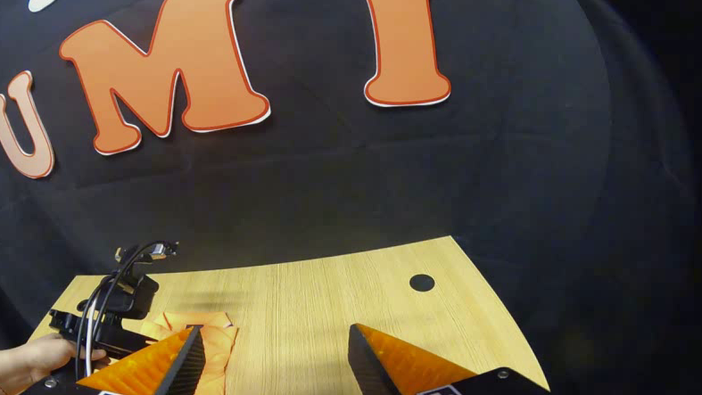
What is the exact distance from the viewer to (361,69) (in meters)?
0.412

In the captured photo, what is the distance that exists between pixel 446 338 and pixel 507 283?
0.504m

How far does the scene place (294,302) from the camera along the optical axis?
0.532m

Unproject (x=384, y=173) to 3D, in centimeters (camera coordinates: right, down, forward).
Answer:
(6.6, -5.1, 54.2)

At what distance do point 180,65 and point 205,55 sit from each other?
0.046 meters

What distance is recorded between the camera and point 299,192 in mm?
538

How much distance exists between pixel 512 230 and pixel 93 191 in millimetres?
1057

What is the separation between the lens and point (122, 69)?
32.1 cm

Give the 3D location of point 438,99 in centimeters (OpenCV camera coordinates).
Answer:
(16.1, -18.8, 45.6)

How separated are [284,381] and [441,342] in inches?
10.64

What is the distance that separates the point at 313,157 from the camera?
498 millimetres

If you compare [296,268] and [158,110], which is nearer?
[158,110]

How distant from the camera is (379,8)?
0.353 metres

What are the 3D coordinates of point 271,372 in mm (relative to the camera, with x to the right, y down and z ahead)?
(-107, 322, 373)

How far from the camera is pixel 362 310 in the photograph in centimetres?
50.6

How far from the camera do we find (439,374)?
3.59 inches

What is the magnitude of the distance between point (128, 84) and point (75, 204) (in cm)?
38.7

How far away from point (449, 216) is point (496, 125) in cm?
25.5

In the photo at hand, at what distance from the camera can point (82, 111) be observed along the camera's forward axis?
0.339m

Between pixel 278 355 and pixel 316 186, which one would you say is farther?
pixel 316 186

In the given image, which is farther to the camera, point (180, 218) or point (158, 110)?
point (180, 218)
